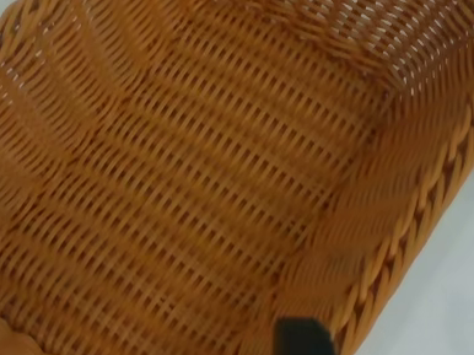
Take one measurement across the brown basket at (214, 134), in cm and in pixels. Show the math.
True span ≈ 24.1 cm
Edge pixels: (19, 1), (374, 319)
Span in the image = √((374 − 19)² + (319 − 1)²) = 477 px
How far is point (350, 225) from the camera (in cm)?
39.1
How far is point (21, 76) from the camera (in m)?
0.407
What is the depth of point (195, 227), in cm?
42.9
